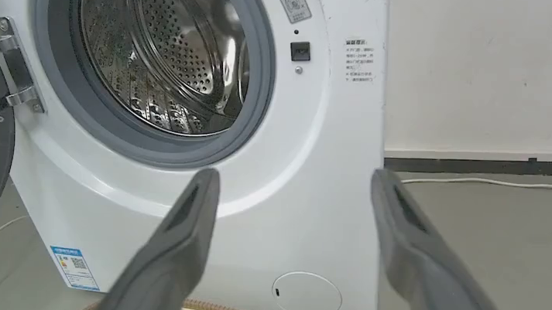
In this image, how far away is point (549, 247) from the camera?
2.473 ft

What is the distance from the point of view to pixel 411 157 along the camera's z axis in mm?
1025

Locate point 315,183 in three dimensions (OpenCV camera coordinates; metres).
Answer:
(0.051, 0.037, 0.498)

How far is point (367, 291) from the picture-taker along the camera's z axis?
22.58 inches

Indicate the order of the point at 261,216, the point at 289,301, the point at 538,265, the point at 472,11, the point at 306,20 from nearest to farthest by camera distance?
the point at 306,20, the point at 261,216, the point at 289,301, the point at 538,265, the point at 472,11

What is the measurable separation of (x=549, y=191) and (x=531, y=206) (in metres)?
0.092

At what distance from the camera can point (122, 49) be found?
2.246 ft

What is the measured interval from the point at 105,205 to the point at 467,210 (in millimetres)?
777

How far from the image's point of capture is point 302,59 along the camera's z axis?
0.440 metres

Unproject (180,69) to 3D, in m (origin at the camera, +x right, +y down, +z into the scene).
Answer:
(-0.218, -0.196, 0.871)

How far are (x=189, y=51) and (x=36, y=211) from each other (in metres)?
0.443

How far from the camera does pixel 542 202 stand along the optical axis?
88.0 cm

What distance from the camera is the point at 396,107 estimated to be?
966 mm

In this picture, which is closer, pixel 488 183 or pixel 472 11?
pixel 472 11

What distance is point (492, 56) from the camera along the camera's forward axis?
2.813 feet

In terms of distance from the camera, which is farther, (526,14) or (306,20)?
(526,14)

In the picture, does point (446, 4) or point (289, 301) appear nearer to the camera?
point (289, 301)

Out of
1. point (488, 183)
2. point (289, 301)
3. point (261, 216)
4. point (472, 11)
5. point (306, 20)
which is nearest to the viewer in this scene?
point (306, 20)

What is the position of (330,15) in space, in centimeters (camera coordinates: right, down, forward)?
(5.7, -14.5, 39.3)

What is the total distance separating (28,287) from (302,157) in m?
0.726

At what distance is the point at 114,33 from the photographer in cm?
65.8

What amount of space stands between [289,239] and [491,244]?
0.494 meters

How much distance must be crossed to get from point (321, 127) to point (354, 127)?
0.039 metres
